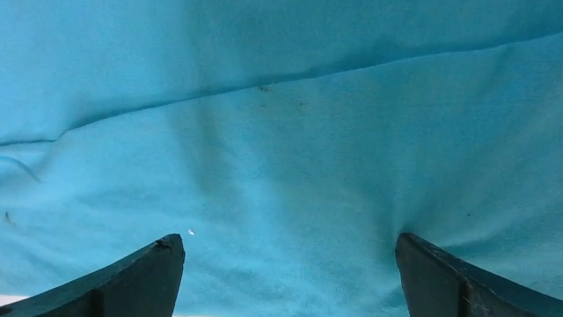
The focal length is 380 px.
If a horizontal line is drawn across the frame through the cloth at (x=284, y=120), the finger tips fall below it.
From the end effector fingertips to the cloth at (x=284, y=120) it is 1.8 in.
